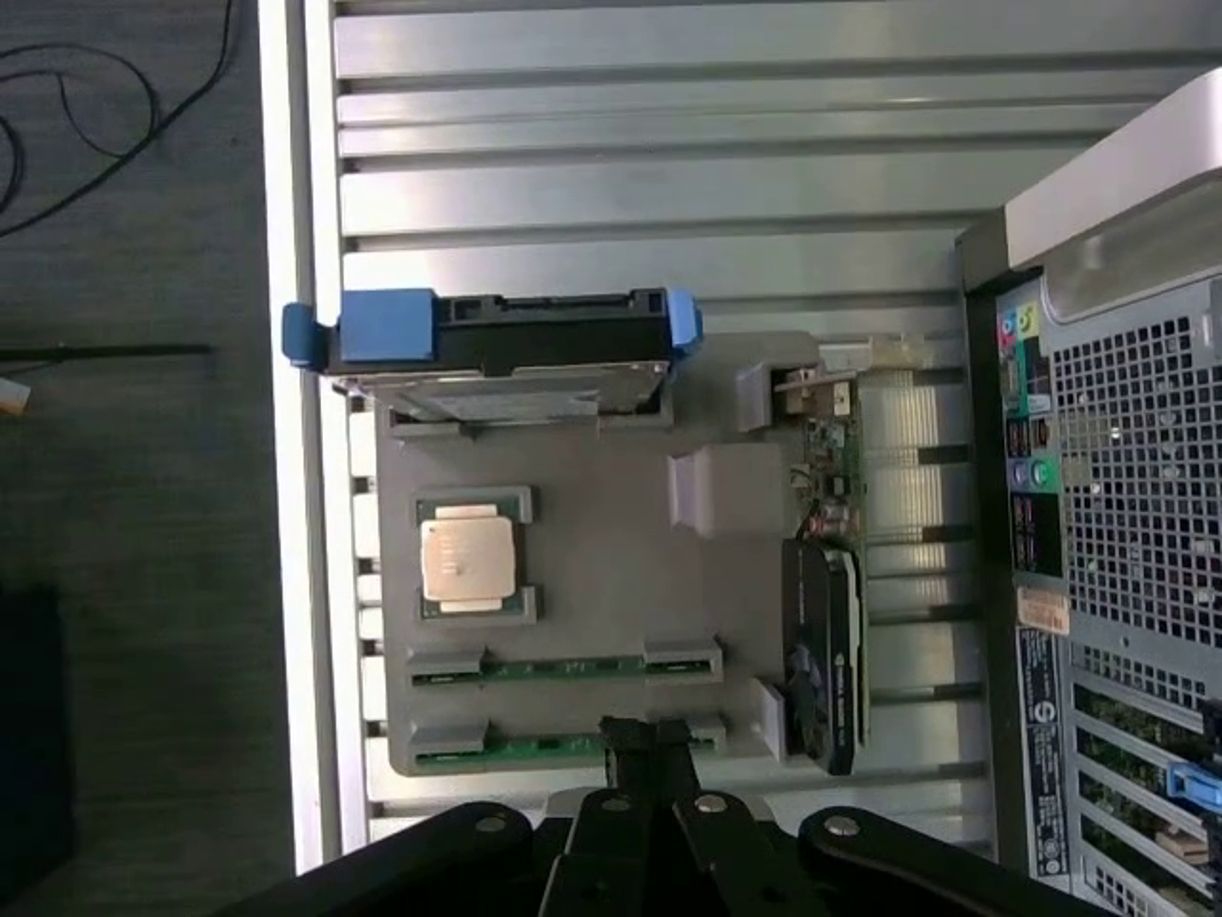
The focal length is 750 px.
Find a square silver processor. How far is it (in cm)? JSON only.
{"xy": [468, 562], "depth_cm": 34.8}
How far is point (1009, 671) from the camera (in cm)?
36.0
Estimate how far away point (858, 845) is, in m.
0.097
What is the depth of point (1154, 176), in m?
0.239
